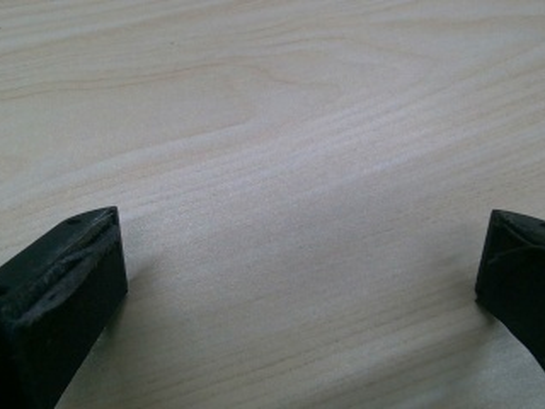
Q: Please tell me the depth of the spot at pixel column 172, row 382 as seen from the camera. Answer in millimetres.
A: approx. 92 millimetres
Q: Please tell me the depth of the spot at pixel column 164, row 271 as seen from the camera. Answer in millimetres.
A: approx. 103 millimetres
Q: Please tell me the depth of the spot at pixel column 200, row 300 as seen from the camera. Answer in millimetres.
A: approx. 100 millimetres
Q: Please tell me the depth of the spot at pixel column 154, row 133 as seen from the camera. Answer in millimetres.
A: approx. 123 millimetres
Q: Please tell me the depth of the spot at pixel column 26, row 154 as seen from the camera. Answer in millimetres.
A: approx. 118 millimetres
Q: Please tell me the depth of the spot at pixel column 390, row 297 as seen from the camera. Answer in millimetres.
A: approx. 101 millimetres
